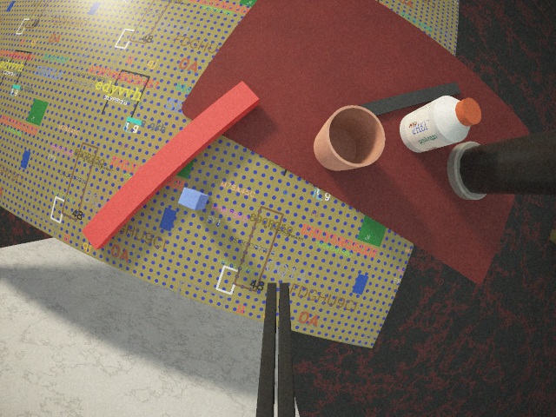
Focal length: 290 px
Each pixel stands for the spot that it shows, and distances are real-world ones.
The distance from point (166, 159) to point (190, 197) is 2.8 in.
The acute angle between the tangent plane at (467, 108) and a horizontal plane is 1 degree.
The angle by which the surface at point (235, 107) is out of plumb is 90 degrees.
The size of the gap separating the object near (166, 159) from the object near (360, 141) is 3.2 in.
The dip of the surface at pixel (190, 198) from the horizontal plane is 0 degrees.
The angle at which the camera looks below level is 84 degrees.
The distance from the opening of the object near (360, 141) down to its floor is 2.8 in.
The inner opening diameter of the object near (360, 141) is 2.4 in.
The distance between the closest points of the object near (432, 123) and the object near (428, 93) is 0.4 in.
